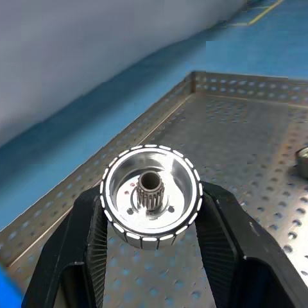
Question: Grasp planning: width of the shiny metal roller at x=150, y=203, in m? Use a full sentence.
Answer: The real width of the shiny metal roller at x=150, y=203 is roughly 0.034 m.

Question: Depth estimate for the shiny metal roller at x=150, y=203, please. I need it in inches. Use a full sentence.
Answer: Relative to the camera, the shiny metal roller at x=150, y=203 sits at a depth of 3.3 in.

